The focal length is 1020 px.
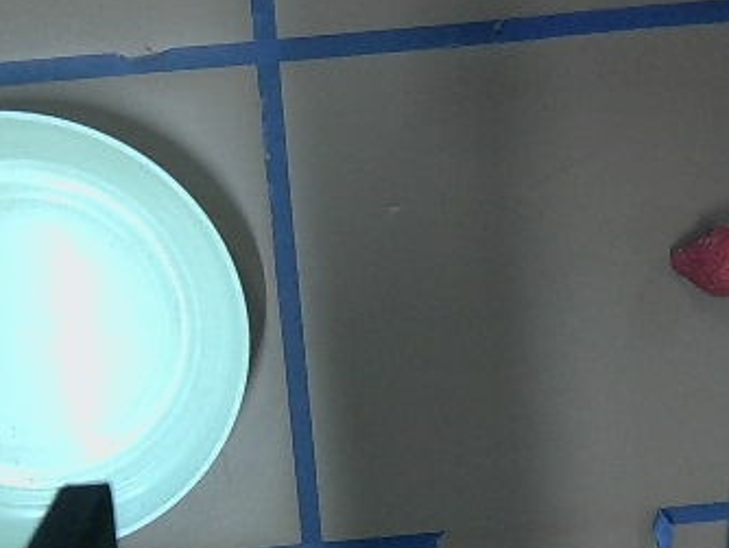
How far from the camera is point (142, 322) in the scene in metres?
0.451

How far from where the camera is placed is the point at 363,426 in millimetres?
475

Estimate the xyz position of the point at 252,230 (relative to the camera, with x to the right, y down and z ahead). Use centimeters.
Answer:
(-4.9, -1.9, 44.8)

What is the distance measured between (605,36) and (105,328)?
25.2 centimetres

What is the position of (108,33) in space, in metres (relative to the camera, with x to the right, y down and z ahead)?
(-0.107, -0.100, 0.424)

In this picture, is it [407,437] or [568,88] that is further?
[407,437]

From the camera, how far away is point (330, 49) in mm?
431

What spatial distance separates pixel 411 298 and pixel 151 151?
5.17 inches

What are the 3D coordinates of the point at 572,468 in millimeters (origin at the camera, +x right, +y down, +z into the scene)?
(98, 92, 486)

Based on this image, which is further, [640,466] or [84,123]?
[640,466]

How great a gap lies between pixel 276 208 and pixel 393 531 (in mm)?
166

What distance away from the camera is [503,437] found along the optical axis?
480mm

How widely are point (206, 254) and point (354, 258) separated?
0.066m

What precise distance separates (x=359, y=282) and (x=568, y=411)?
0.383 ft

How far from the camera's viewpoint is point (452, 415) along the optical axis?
1.561 ft

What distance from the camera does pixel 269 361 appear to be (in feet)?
1.521

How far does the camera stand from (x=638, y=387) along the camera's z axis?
1.568ft

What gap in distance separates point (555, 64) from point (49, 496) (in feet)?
0.976

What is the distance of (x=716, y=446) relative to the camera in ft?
1.601

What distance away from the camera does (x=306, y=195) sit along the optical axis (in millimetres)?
446

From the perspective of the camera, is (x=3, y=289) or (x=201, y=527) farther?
(x=201, y=527)
